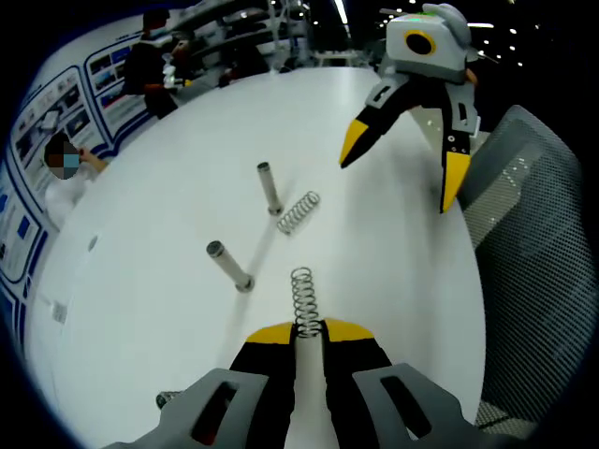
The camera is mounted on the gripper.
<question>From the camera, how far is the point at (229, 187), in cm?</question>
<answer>24.7 centimetres.</answer>
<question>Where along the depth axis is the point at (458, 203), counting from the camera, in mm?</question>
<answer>189 millimetres.</answer>
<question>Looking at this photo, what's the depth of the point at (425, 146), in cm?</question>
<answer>27.2 centimetres.</answer>
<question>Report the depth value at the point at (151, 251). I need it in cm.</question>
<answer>19.5 centimetres.</answer>
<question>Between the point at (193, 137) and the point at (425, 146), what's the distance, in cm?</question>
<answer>51.4 centimetres.</answer>
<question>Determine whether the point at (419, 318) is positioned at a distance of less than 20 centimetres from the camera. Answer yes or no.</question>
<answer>Yes.</answer>
